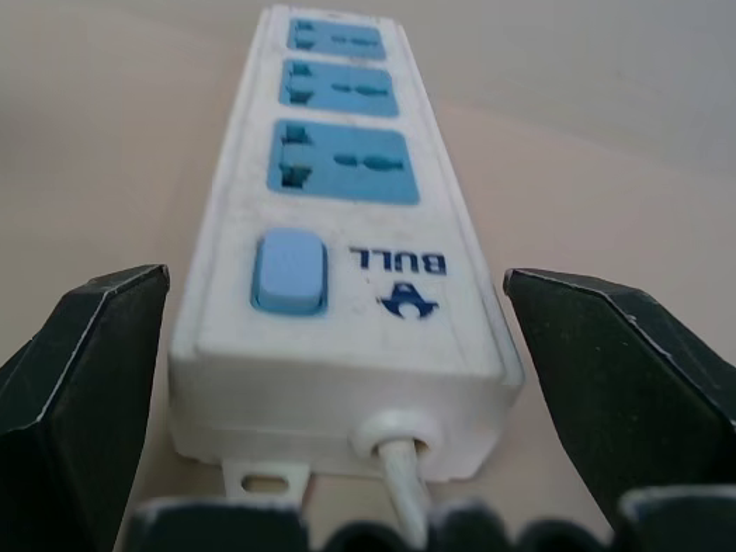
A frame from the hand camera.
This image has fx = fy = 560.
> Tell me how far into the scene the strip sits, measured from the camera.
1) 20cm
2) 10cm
2) 10cm
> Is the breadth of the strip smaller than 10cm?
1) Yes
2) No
1) Yes
